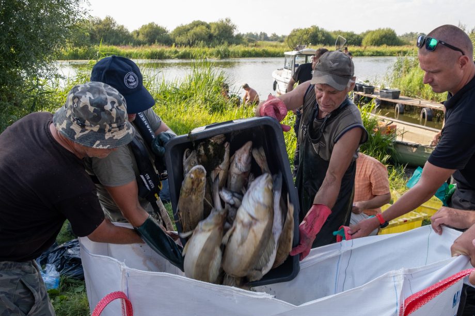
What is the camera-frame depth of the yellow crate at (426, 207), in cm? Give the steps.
Edge pixels: (416, 212), (436, 198)
Physical size across the view ≈ 26.3 cm
Apparent size = √((436 - 416)² + (212 - 198)²) = 24 px
Focal length ≈ 370 px
Distance from the camera = focal length · physical size / apparent size = 370 · 26.3 / 24 = 405.5 cm
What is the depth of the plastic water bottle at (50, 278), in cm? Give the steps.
Edge pixels: (46, 264), (56, 289)
Physical size across the view ≈ 21.0 cm
Apparent size = √((56 - 46)² + (289 - 264)²) = 27 px
Distance from the camera = focal length · physical size / apparent size = 370 · 21.0 / 27 = 287.8 cm
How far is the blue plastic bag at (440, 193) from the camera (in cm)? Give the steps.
Edge pixels: (411, 176), (451, 196)
Physical size across the view ≈ 32.2 cm
Apparent size = √((451 - 411)² + (196 - 176)²) = 45 px
Distance from the camera = focal length · physical size / apparent size = 370 · 32.2 / 45 = 264.8 cm
